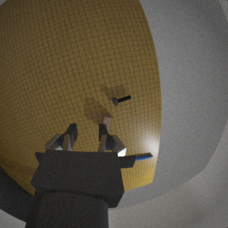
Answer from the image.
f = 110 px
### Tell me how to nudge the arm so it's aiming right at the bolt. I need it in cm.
The end effector points straight at the bolt after shifting 7.8 centimetres to the right and 1.8 centimetres up.

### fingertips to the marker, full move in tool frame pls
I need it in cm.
Measured from the fingertips in the gripper frame, the marker lies 20.5 centimetres to the right, 22.4 centimetres down and 12.4 centimetres forward.

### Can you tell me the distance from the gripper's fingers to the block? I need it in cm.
Measured at the fingertips, my distance to the block is 11.6 centimetres.

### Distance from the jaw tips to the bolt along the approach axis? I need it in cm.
Looking down the gripper's axis, the fingertips are behind the bolt by 11.7 centimetres.

